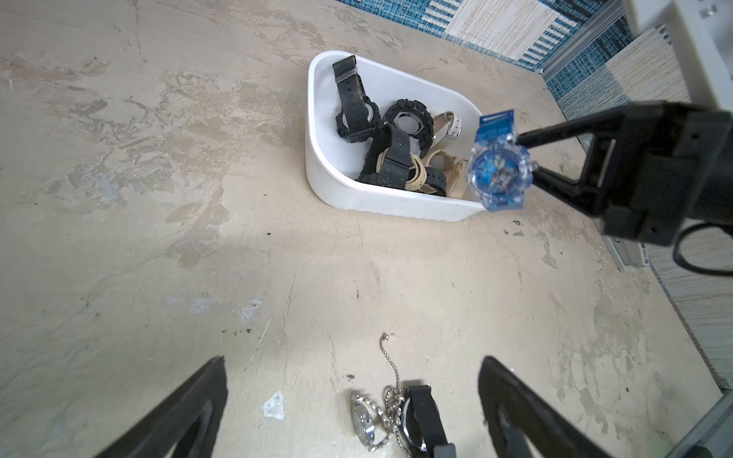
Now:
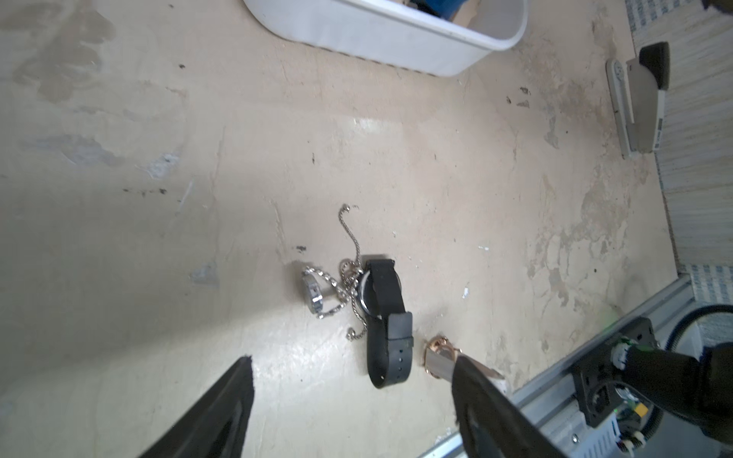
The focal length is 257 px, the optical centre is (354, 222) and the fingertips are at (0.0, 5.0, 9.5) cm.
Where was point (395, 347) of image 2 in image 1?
out of view
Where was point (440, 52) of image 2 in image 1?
[449, 211]
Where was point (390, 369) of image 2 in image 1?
out of view
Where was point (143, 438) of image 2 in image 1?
out of view
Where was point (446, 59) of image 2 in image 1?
[453, 213]
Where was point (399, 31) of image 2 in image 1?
[419, 204]
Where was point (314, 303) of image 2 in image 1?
[366, 435]
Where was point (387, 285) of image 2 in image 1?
[427, 413]
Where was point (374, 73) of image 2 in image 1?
[399, 223]
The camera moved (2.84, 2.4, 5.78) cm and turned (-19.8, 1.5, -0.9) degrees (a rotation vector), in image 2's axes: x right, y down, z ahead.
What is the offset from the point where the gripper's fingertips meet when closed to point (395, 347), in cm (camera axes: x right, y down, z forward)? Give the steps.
Match in image 1: out of view, so can't triangulate
Estimated depth ≈ 17.8 cm
Right of the camera ≈ 2.9 cm
Down from the camera ≈ 8.2 cm
Offset = (right, down, depth) − fingertips = (2.9, 8.2, 17.8) − (0.0, 5.0, 9.5) = (2.9, 3.2, 8.3) cm
Between the fingers? no
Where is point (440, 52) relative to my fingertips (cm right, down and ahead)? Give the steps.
Match in image 1: (449, 211)
Lens distortion: small, but non-square pixels can throw off triangulation
Estimated depth ≈ 20.3 cm
Right of the camera ≈ 6.9 cm
Down from the camera ≈ -12.6 cm
Offset = (right, down, depth) − fingertips = (6.9, -12.6, 20.3) − (0.0, 5.0, 9.5) = (6.9, -17.6, 10.8) cm
Between the fingers? no
